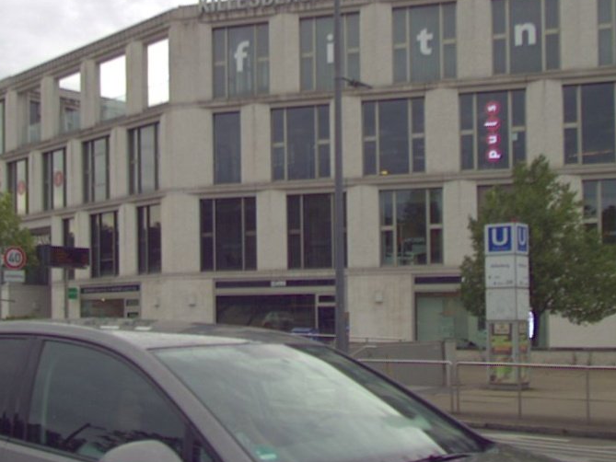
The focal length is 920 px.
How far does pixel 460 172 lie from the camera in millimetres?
41041

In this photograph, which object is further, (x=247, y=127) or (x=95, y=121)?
(x=95, y=121)

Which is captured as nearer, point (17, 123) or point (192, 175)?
point (192, 175)

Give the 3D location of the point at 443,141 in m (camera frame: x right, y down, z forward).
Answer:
(5.71, -3.73, 40.92)

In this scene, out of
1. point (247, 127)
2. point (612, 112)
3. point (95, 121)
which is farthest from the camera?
point (95, 121)

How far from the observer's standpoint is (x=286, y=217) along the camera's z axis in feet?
139

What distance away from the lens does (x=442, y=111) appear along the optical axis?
1616 inches

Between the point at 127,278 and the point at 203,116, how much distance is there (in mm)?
8855

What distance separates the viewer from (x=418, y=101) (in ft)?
137

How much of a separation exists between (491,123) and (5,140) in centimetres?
2970

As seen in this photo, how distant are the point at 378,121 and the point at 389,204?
12.1ft

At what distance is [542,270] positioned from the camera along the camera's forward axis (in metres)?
28.7

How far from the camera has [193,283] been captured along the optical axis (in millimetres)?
42640

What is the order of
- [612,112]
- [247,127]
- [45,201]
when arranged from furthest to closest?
1. [45,201]
2. [247,127]
3. [612,112]

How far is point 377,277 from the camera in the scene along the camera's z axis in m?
40.9

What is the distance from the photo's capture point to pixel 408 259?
136 ft

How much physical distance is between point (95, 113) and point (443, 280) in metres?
20.6

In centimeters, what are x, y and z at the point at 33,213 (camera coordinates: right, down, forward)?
(-1592, -105, 5200)

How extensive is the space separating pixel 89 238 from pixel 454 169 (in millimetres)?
19640

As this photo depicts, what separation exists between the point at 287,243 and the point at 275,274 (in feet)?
5.08

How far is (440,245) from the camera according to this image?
46843 millimetres

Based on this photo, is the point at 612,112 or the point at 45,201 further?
the point at 45,201

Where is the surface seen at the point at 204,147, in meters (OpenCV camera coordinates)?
(-4.93, -3.80, 43.17)
